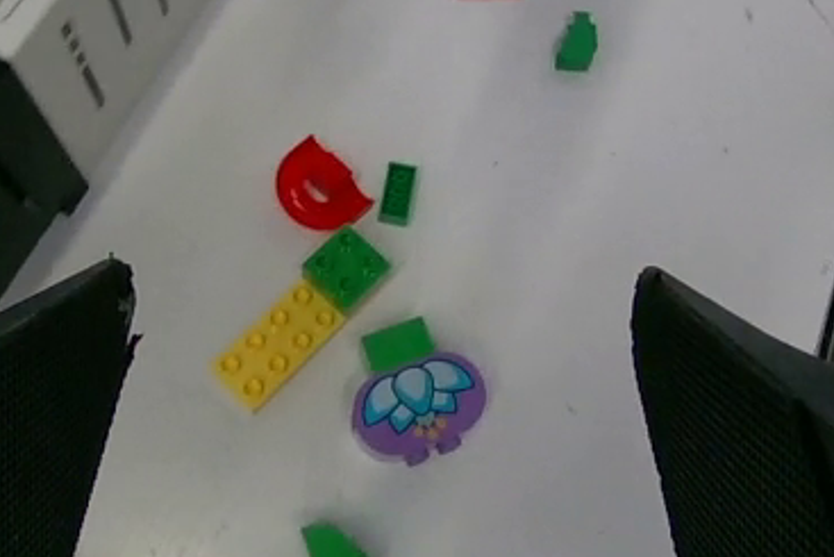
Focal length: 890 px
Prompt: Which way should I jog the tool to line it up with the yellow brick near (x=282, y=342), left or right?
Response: left

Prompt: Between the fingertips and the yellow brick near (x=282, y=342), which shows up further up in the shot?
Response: the fingertips

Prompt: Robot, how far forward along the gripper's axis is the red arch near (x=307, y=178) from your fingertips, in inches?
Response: 9 inches

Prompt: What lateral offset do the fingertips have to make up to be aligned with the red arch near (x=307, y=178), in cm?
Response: 5 centimetres left

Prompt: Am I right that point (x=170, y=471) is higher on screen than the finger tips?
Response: no

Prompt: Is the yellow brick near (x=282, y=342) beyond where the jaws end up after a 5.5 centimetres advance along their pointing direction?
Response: yes

